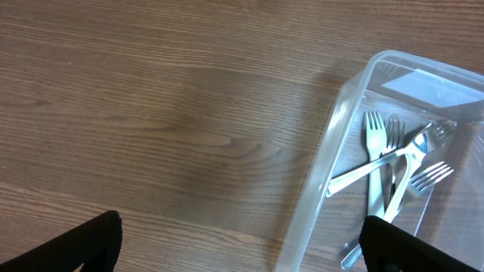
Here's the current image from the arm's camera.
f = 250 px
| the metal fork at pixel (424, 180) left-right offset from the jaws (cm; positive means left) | -24.1 |
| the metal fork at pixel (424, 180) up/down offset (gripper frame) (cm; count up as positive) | -12.3 |
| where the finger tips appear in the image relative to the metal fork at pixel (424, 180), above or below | below |
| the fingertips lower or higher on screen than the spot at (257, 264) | higher |
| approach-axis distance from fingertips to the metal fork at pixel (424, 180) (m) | 0.195 |
